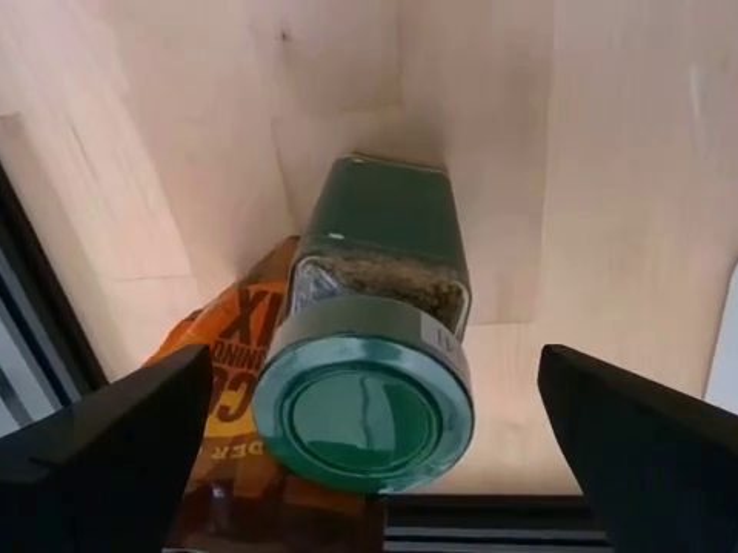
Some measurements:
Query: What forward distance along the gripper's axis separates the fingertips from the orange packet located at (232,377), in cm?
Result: 2.9cm
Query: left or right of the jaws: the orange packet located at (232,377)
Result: left
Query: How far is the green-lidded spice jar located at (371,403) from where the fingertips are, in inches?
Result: 0.6in
